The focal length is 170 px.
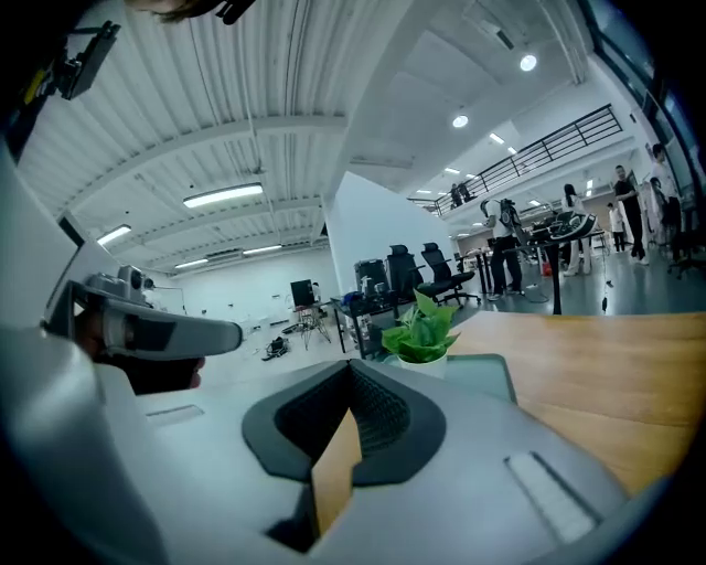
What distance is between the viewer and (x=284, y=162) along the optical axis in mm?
2012

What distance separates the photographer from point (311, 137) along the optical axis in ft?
5.533

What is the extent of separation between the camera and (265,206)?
2939 mm

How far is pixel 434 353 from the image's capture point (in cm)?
30.7

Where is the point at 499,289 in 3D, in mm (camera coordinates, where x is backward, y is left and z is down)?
(-2113, -2291, 158)

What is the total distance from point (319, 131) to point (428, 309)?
2.074 m

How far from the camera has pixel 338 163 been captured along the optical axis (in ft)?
6.645

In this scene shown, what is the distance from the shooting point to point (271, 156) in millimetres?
1811

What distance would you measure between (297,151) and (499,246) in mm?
3190

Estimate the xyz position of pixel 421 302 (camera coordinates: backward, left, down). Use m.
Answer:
(-0.377, -0.164, 0.056)

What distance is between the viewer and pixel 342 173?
2.277 meters

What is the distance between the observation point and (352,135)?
154.3 centimetres

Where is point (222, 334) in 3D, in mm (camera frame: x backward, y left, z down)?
(-104, 99, 42)

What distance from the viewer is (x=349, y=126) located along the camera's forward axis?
4.661 ft
